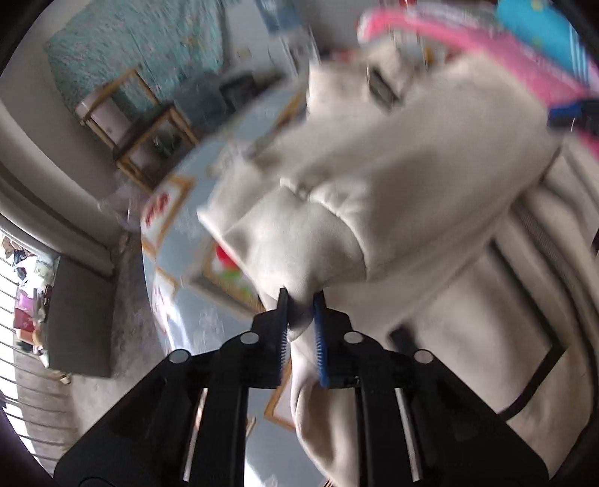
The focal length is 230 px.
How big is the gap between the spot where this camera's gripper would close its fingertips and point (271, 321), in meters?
0.041

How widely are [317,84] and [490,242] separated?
0.813ft

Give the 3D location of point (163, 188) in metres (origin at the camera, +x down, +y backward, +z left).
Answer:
(-0.081, -0.320, 0.224)

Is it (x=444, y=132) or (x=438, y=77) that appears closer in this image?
(x=444, y=132)

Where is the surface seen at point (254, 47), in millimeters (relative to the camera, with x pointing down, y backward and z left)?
(-1389, -1220, 337)

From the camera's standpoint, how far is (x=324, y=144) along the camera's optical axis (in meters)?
0.232

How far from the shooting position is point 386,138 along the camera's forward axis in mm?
207

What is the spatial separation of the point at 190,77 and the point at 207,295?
63.37 inches

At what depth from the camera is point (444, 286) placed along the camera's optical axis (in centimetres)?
13.2

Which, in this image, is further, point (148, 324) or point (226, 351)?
point (148, 324)

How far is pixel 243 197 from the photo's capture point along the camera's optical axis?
0.702 feet

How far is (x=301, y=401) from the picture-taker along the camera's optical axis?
12.0 centimetres

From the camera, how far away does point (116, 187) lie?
41.85 inches

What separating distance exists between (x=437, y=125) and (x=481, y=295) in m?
0.176

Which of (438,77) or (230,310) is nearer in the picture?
(230,310)

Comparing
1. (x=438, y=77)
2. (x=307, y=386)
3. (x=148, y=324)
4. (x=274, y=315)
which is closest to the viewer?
(x=274, y=315)

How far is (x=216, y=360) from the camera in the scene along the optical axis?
2.59 inches

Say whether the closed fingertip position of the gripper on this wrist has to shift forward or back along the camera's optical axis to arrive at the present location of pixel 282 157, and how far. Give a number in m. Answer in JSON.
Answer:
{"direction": "forward", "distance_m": 0.112}

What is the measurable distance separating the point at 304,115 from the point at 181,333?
1.007 ft

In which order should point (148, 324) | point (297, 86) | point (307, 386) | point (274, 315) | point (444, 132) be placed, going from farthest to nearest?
point (148, 324) → point (297, 86) → point (444, 132) → point (307, 386) → point (274, 315)

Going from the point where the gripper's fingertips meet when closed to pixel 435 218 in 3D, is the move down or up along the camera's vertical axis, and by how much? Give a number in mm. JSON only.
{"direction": "up", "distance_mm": 49}

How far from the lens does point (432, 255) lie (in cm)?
14.1

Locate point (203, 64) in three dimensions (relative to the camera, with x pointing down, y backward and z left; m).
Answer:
(-1.192, -1.133, 0.668)

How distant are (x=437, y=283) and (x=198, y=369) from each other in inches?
5.78

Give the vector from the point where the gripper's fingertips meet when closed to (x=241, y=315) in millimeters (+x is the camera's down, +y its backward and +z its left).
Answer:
(30, -51, 49)

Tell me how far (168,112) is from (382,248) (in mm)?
1102

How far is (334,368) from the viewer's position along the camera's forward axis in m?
0.068
